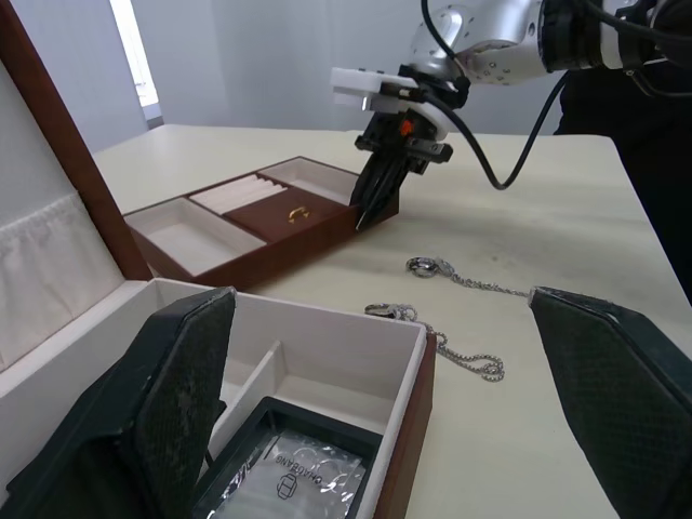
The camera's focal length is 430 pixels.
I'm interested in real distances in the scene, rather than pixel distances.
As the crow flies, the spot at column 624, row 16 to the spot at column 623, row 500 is 32 cm.
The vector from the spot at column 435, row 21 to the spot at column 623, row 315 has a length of 33 cm.
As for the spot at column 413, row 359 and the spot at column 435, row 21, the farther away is the spot at column 435, row 21.
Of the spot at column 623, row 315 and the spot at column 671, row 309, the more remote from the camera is the spot at column 671, row 309.
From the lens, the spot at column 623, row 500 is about 7 cm away.
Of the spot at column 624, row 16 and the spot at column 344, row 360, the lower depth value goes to the spot at column 344, row 360.
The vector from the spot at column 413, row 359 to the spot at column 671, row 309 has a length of 21 cm.
